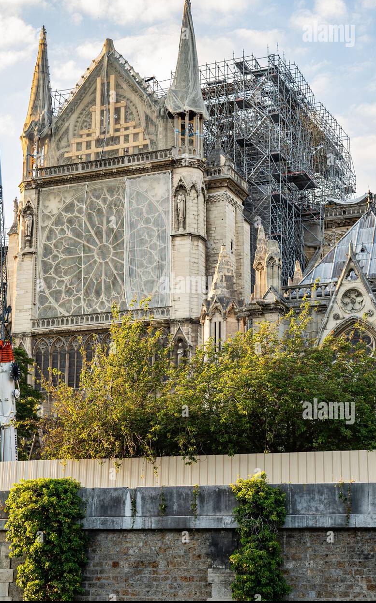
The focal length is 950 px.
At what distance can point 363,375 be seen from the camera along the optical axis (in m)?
28.2

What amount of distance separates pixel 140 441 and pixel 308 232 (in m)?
35.9

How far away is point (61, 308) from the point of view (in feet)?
155

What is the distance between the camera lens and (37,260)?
4856cm

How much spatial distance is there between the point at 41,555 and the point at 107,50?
36868 millimetres

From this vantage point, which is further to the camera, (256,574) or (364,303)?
(364,303)

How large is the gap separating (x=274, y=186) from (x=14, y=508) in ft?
123

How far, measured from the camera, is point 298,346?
2869 cm

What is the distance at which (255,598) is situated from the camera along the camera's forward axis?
18.4 meters

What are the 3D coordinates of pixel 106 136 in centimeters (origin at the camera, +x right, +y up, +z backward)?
(-428, 866, -4990)

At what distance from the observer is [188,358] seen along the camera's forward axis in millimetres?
39640

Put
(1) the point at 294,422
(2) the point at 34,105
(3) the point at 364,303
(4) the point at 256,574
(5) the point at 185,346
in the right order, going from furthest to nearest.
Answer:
(2) the point at 34,105, (5) the point at 185,346, (3) the point at 364,303, (1) the point at 294,422, (4) the point at 256,574

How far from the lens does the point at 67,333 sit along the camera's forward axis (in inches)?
1832

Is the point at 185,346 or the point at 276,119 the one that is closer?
the point at 185,346

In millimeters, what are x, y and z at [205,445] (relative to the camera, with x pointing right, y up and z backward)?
(465, -3846, -25396)

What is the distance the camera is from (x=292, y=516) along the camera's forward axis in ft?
62.6

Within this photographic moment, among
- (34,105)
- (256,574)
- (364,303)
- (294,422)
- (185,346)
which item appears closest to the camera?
(256,574)

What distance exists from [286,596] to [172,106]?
109ft

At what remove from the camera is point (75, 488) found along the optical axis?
20.5m

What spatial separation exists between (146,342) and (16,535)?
9.78 metres

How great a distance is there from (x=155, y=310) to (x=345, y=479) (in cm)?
2547

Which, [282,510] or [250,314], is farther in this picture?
[250,314]

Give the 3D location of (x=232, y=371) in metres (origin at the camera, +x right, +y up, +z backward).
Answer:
(1.26, -1.99, -26.85)
